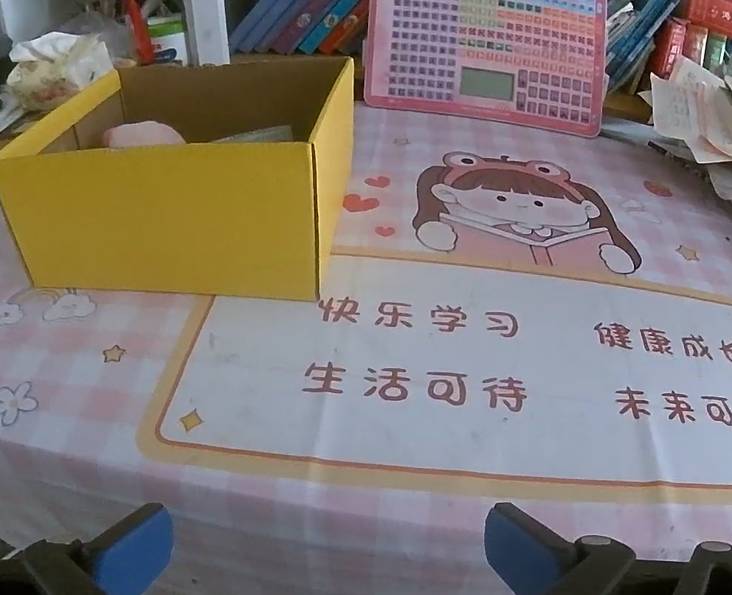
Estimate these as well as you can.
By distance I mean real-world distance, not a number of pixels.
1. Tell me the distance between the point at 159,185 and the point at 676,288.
That's roughly 41.4 centimetres.
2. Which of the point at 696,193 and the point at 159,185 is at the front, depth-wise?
The point at 159,185 is closer.
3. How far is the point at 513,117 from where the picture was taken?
Roughly 68.1 centimetres from the viewpoint.
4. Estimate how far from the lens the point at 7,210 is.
It's about 34.4 centimetres away.
